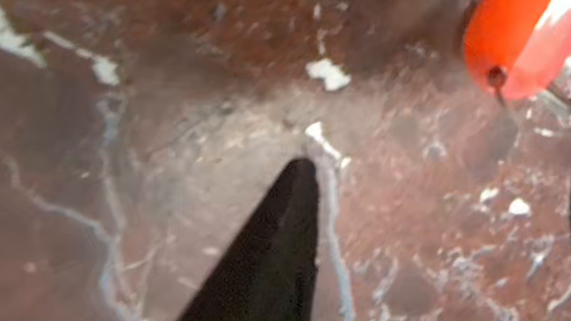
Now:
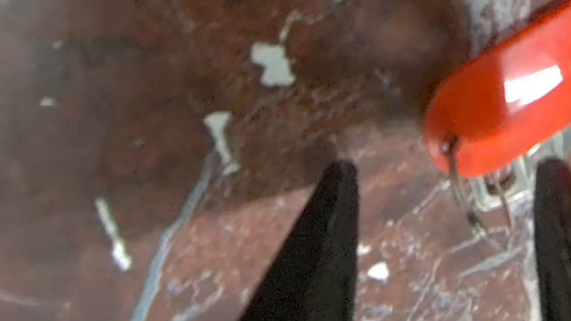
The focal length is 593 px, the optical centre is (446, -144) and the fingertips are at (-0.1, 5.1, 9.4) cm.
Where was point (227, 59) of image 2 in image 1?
[295, 83]
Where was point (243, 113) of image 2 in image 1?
[330, 117]
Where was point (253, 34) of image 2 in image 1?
[301, 58]
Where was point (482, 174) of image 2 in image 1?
[545, 95]
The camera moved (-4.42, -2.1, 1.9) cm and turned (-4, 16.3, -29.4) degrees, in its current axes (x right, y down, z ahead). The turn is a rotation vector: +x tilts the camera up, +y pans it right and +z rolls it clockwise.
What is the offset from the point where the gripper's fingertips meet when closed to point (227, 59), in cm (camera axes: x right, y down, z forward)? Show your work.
In image 1: (295, 83)
Lens distortion: small
Corrected for the turn = (295, 83) rotated by (4, -16.3, 29.4) degrees = (9, -93)
Disparity in x = 9 - 227 = -218 px
Pixels from centre = 9 - 446 = -437 px
Depth = (focal length · move right - pixels from centre · move ahead) / disparity = (593 · (-4.42) - (-437) · 1.9) / (-218) = (-2621.06 - (-830.3)) / (-218) = -1790.76 / (-218) = 8.2 cm
Right of the camera ≈ -3.0 cm
Down from the camera ≈ 2.6 cm
From the fingertips = (right, down, depth) - fingertips = (-3.0, 2.6, 8.2) - (-0.1, 5.1, 9.4) = (-2.9, -2.5, -1.2) cm
Between the fingers? no
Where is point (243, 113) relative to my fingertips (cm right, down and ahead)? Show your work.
In image 1: (330, 117)
Lens distortion: small
Corrected for the turn = (330, 117) rotated by (4, -16.3, 29.4) degrees = (30, -43)
Disparity in x = 30 - 243 = -213 px
Pixels from centre = 30 - 446 = -416 px
Depth = (focal length · move right - pixels from centre · move ahead) / disparity = (593 · (-4.42) - (-416) · 1.9) / (-213) = (-2621.06 - (-790.4)) / (-213) = -1830.66 / (-213) = 8.6 cm
Right of the camera ≈ -2.9 cm
Down from the camera ≈ 3.5 cm
From the fingertips = (right, down, depth) - fingertips = (-2.9, 3.5, 8.6) - (-0.1, 5.1, 9.4) = (-2.8, -1.6, -0.8) cm
Between the fingers? maybe
